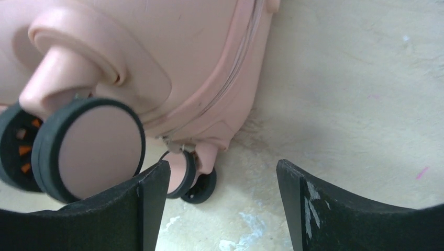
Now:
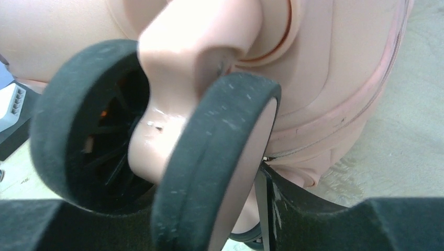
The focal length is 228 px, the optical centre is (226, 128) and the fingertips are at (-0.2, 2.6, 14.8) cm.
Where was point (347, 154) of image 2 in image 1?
[256, 118]
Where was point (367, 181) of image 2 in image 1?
[272, 136]
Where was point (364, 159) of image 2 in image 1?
[269, 119]
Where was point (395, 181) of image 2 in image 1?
[290, 133]
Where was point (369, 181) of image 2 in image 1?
[273, 135]
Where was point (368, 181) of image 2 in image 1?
[272, 136]
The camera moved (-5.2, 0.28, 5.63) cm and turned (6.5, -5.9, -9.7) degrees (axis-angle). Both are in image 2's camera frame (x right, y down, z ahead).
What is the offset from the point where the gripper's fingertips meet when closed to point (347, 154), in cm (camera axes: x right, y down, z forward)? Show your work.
Same point in image 1: (256, 118)
Lens distortion: small
With the camera's turn undone = (256, 118) rotated by (-6.5, 5.9, 9.7) degrees = (279, 151)
Parallax in x = 279 - 347 = -68 px
Pixels from centre = 279 - 226 = 53 px
Depth = (focal length * move right - pixels from centre * move ahead) / parallax = (228 * (-5.2) - 53 * 5.63) / (-68) = (-1185.6 - 298.39) / (-68) = -1483.99 / (-68) = 21.8 cm
Right of the camera = (x - centre x) * depth / focal length = (347 - 226) * 21.8 / 228 = 11.6 cm
Down from the camera = (y - centre y) * depth / focal length = (154 - 128) * 21.8 / 228 = 2.5 cm
Offset = (right, down, depth) - fingertips = (11.6, 2.5, 21.8) - (-0.2, 2.6, 14.8) = (11.8, -0.1, 7.0) cm
Between the fingers? no
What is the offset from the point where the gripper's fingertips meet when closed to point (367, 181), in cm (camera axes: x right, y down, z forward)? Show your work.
Same point in image 1: (272, 136)
Lens distortion: small
With the camera's turn undone = (272, 136) rotated by (-6.5, 5.9, 9.7) degrees = (293, 173)
Parallax in x = 293 - 367 = -74 px
Pixels from centre = 293 - 226 = 67 px
Depth = (focal length * move right - pixels from centre * move ahead) / parallax = (228 * (-5.2) - 67 * 5.63) / (-74) = (-1185.6 - 377.21) / (-74) = -1562.81 / (-74) = 21.1 cm
Right of the camera ≈ 13.2 cm
Down from the camera ≈ 4.9 cm
Offset = (right, down, depth) - fingertips = (13.2, 4.9, 21.1) - (-0.2, 2.6, 14.8) = (13.4, 2.3, 6.3) cm
Between the fingers? no
